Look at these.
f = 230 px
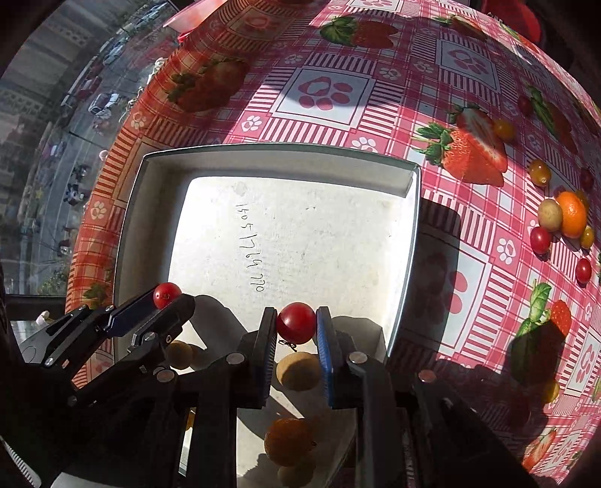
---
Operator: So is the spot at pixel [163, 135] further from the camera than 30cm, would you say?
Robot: No.
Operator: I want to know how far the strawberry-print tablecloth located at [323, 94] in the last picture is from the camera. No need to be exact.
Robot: ~16cm.
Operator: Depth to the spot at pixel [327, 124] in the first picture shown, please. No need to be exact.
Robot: ~16cm.
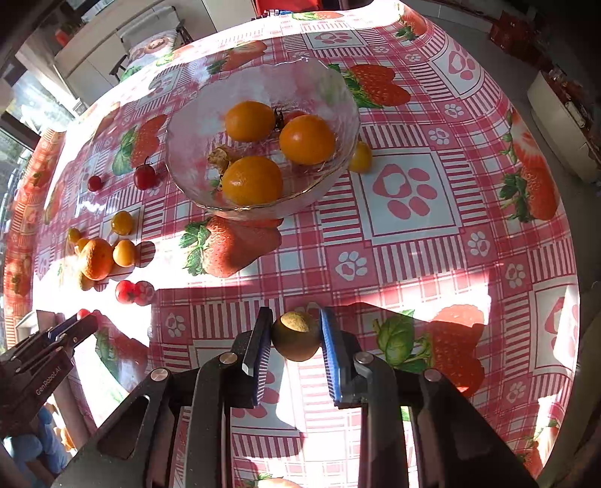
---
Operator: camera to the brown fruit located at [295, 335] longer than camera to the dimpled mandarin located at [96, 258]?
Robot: No.
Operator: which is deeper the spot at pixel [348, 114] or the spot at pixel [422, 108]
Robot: The spot at pixel [422, 108].
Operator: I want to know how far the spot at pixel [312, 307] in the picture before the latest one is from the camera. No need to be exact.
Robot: ~14cm.
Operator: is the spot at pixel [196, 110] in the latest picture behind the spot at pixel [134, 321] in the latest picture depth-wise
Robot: No.
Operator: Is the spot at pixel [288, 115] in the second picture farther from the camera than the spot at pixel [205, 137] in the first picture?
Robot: No.
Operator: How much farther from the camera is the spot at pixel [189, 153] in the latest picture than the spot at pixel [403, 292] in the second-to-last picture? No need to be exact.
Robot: 4cm.
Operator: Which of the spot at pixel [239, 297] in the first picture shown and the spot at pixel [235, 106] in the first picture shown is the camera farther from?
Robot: The spot at pixel [235, 106] in the first picture shown.
